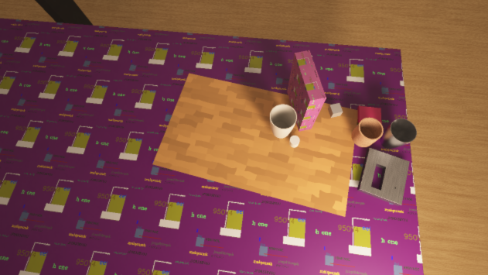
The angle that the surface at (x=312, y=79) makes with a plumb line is 90°.
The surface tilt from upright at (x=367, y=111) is 90°.
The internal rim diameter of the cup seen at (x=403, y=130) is 6.2 centimetres.
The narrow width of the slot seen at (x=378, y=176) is 2.5 centimetres.
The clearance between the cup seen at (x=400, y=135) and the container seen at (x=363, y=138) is 0.7 centimetres.
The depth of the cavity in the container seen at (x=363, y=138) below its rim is 6.2 centimetres.
